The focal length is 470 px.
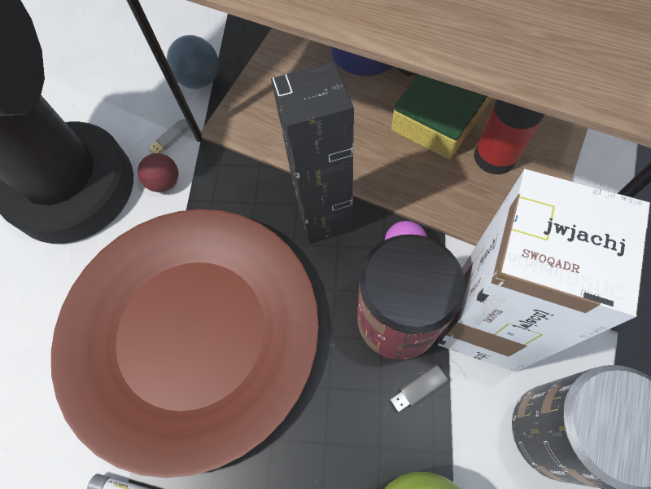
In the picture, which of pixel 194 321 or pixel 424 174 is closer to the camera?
pixel 194 321

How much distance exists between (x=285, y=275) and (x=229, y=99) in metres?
0.23

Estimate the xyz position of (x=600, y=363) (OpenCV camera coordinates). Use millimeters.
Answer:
(238, 103, 404)

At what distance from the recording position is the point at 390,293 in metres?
0.32

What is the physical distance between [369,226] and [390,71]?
0.652 feet

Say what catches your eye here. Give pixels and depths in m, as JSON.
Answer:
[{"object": "plug", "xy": [170, 136], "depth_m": 0.511}, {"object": "can", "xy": [408, 295], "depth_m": 0.321}, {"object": "ball", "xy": [193, 61], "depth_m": 0.499}, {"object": "box", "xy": [549, 272], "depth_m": 0.242}]

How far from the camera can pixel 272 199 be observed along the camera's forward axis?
1.582 ft

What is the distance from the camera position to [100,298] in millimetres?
435

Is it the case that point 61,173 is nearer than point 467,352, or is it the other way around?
point 467,352

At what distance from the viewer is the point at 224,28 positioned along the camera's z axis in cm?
58.5

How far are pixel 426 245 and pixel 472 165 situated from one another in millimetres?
187

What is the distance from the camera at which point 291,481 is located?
14.85 inches

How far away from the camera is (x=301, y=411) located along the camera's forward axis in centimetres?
39.8

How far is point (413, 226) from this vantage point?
1.380 feet

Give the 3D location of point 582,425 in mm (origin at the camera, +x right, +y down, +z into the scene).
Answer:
(157, 111, 285)

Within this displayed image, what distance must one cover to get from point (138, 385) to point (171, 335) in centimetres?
4.9

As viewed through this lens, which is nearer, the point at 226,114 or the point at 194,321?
the point at 194,321

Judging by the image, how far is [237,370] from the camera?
1.346 ft
